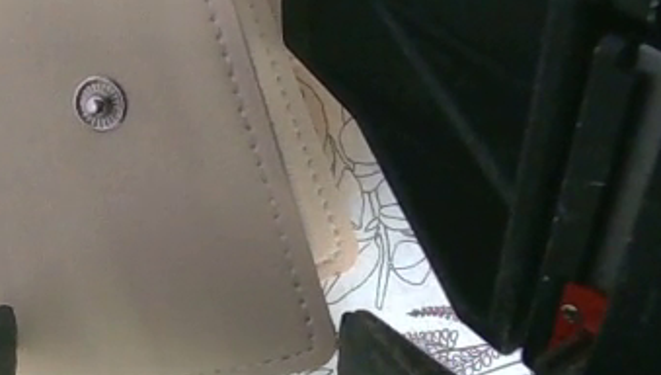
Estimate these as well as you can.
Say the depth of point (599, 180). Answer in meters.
0.085 m
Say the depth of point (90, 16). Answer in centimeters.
13.0 cm
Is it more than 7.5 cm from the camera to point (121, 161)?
yes
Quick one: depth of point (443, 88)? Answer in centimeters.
11.8 cm
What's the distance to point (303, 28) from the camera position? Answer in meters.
0.148 m
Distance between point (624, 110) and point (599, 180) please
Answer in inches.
0.3 in
